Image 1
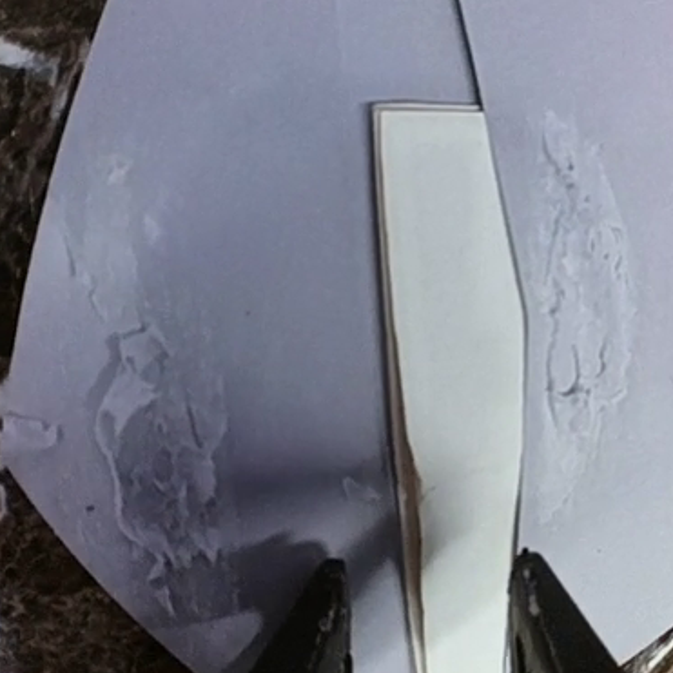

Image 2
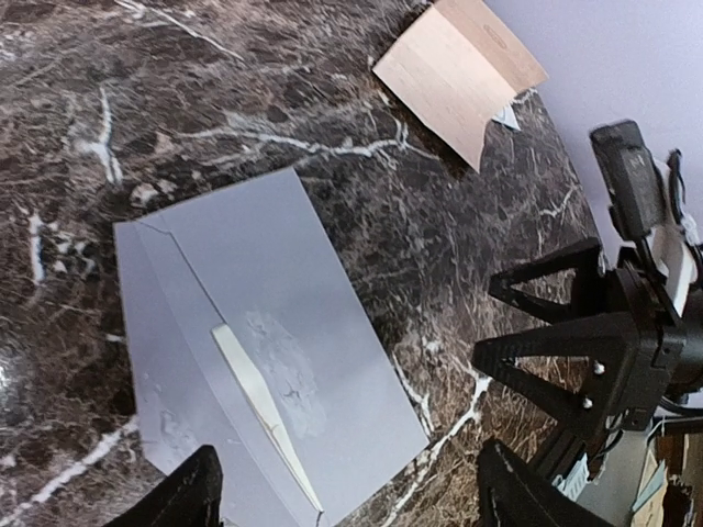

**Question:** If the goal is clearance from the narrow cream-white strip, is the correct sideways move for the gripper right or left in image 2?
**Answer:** Right

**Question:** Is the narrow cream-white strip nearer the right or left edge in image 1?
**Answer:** Right

